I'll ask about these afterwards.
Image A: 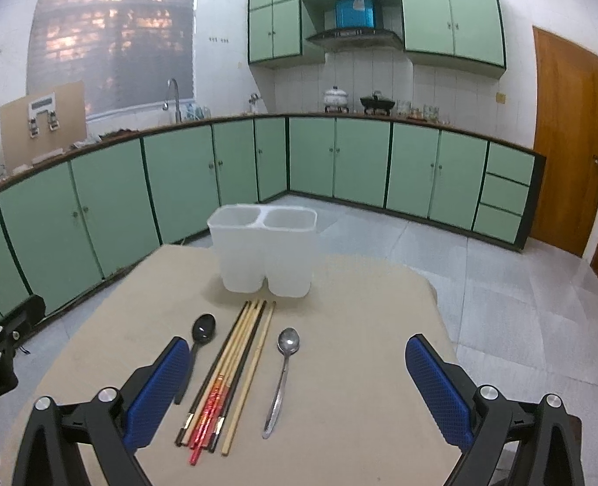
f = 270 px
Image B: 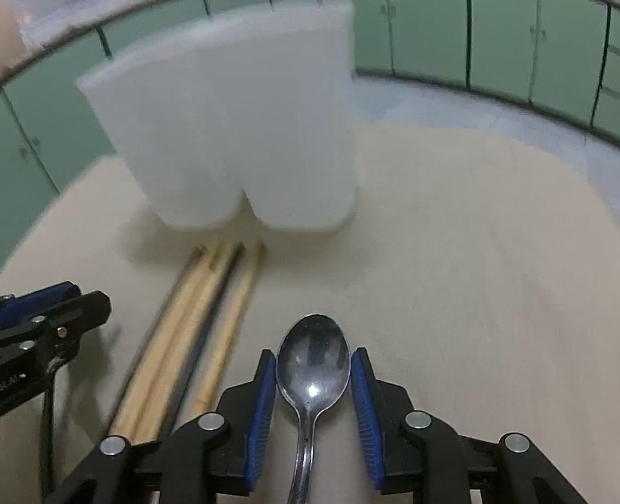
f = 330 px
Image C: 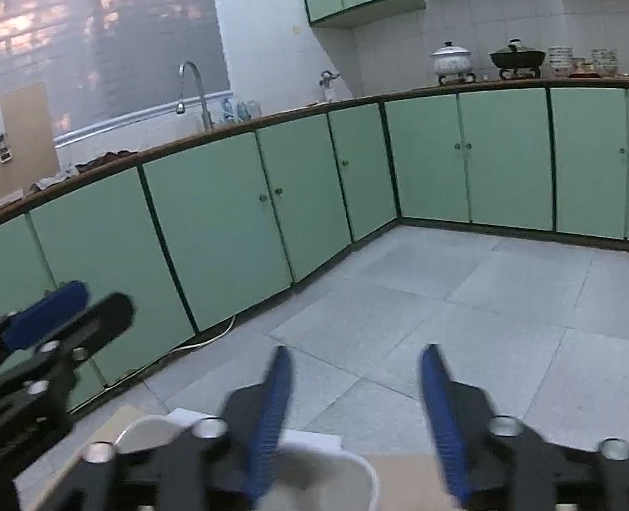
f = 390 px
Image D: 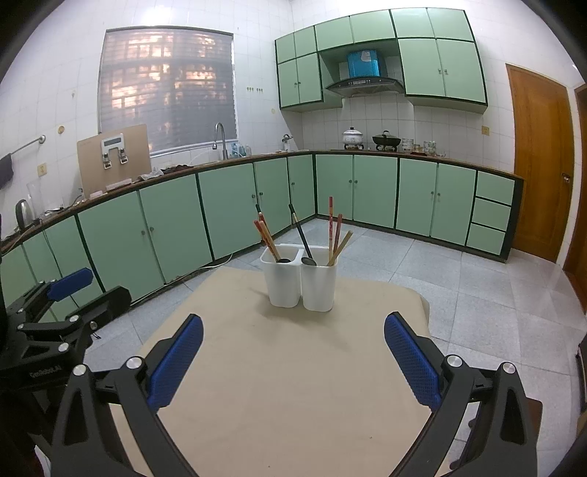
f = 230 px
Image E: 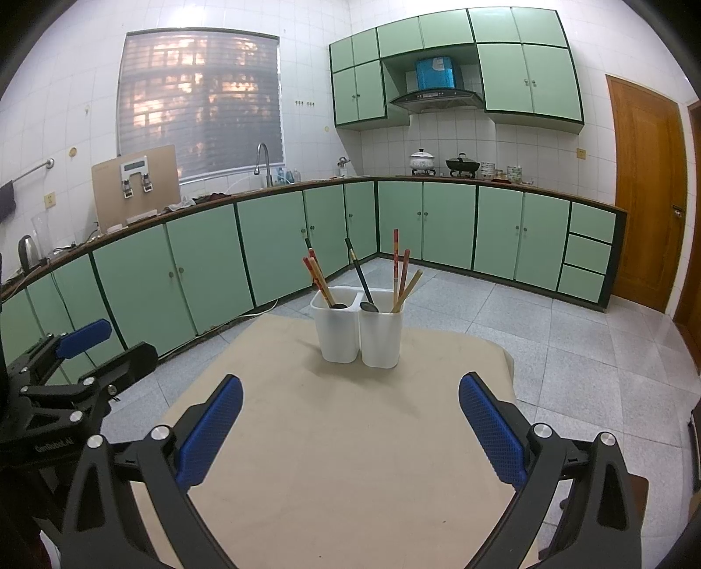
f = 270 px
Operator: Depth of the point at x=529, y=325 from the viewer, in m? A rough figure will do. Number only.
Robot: 1.4
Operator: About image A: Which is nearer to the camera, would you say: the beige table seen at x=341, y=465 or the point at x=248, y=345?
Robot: beige table seen at x=341, y=465
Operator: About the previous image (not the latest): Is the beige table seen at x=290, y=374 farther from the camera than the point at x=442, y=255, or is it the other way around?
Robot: point at x=442, y=255
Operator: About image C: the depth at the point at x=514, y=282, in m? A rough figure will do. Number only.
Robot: 1.4
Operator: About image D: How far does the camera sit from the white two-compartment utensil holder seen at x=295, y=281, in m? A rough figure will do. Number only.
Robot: 0.4
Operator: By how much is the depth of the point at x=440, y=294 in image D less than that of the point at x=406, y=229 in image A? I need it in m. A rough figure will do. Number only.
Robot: 0.7
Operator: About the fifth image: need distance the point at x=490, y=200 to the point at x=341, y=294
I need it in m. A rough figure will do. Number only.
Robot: 1.8
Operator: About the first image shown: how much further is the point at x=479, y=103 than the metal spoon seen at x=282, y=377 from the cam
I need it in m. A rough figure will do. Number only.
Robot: 1.4
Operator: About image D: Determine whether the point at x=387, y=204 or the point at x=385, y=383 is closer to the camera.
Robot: point at x=385, y=383
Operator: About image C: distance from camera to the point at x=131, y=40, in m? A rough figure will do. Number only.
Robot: 1.5
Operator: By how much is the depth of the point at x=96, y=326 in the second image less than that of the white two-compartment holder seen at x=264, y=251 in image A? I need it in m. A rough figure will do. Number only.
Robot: 0.2
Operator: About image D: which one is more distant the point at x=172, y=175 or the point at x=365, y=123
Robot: point at x=365, y=123
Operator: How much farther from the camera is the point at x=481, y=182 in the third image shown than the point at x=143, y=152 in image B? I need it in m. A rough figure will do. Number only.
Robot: 1.6
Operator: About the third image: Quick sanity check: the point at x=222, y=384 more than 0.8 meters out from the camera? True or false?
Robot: true
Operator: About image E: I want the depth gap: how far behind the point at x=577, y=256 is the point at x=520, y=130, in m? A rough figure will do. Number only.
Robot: 0.3
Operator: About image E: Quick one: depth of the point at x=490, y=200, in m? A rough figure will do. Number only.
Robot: 1.7
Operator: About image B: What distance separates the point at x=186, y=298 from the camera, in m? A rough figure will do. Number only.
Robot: 0.2
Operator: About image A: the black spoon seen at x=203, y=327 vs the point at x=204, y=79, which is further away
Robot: point at x=204, y=79
